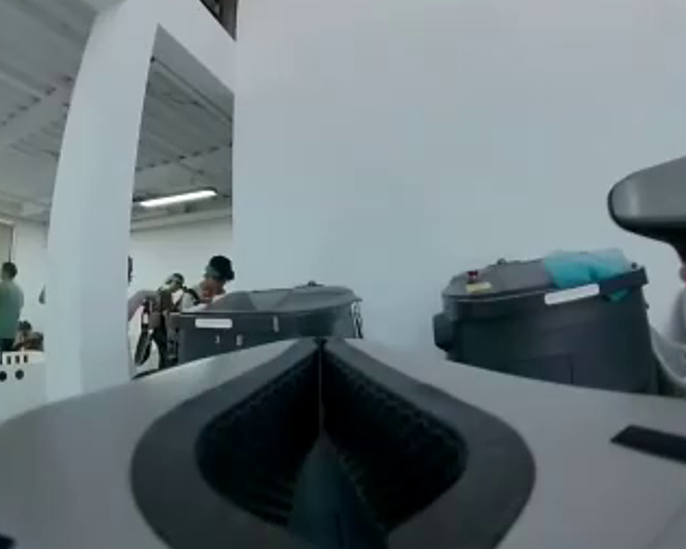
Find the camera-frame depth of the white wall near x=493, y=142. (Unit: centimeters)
Maybe 153.4 centimeters.
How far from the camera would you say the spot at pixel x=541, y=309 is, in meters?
It's 0.709 meters away.
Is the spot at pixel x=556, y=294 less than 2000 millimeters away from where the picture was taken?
yes
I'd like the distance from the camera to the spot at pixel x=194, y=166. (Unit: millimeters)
The spot at pixel x=194, y=166 sits about 3446 millimeters away.
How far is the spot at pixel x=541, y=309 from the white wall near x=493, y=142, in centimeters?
Straight line: 116.7 centimeters.
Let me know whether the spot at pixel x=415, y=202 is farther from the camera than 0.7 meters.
yes
